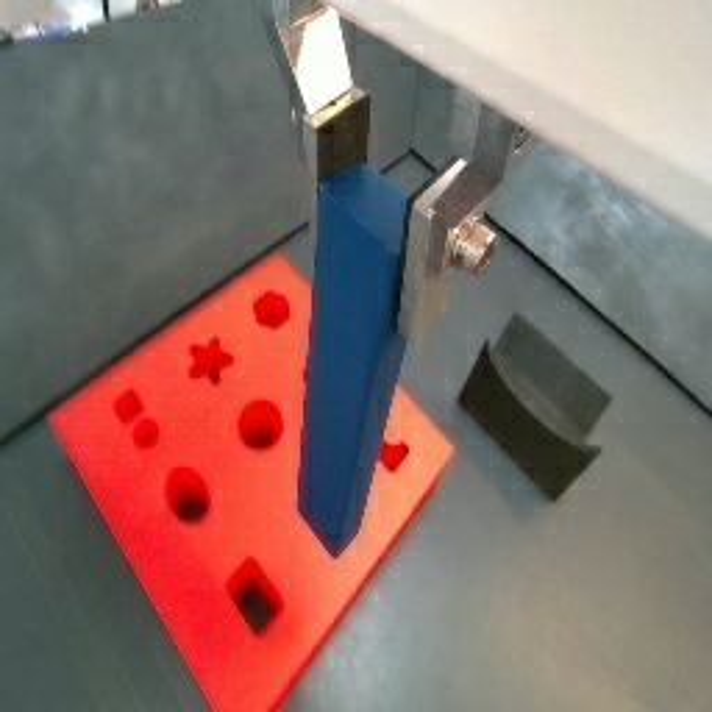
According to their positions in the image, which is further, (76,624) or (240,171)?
(240,171)

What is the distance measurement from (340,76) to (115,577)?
0.33m

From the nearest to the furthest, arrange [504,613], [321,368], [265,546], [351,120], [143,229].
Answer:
[351,120], [321,368], [265,546], [504,613], [143,229]

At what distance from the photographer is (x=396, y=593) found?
35.6 centimetres

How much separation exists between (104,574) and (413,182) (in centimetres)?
51.6

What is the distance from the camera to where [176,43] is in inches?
16.62

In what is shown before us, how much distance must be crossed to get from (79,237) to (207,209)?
0.12 m

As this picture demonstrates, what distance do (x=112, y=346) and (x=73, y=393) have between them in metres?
0.04

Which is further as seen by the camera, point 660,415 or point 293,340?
point 660,415

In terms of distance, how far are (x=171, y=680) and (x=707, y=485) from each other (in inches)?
21.01

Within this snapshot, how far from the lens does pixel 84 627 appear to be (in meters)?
0.31

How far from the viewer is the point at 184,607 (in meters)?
0.28

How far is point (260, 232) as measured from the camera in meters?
0.50

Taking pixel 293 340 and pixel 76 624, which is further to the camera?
pixel 293 340

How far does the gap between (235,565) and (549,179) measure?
0.52 meters

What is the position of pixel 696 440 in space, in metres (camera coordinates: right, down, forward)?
(0.393, 0.069, 0.485)

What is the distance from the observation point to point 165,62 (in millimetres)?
417

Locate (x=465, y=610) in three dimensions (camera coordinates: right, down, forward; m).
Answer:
(0.098, 0.156, 0.359)

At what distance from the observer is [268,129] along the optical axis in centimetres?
49.6

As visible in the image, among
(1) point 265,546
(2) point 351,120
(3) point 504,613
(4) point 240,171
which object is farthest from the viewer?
(4) point 240,171

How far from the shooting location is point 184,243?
443 mm

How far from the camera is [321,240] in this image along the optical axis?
143mm

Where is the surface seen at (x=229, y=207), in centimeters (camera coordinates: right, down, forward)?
(-12.8, -12.4, 47.2)
